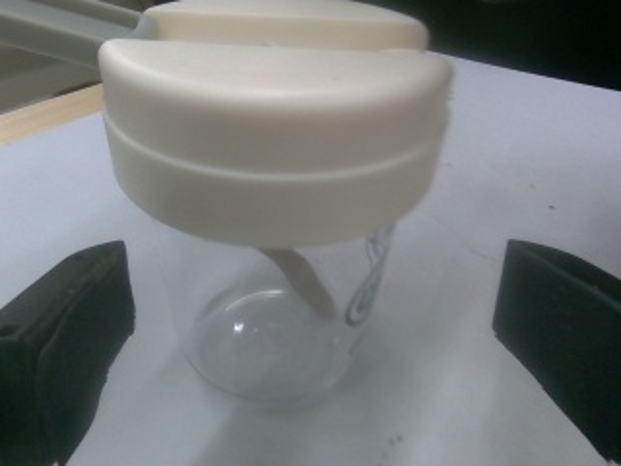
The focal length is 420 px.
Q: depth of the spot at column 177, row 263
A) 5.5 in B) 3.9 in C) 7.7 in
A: C)
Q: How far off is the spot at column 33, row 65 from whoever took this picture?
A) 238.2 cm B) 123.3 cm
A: B)
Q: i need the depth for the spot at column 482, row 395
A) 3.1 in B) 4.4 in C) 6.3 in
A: C)
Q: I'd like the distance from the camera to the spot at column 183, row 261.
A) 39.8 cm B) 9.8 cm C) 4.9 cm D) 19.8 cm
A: D)
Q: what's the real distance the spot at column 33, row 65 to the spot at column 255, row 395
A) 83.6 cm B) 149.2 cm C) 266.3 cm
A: B)
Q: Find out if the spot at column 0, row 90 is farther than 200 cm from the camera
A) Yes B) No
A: B)
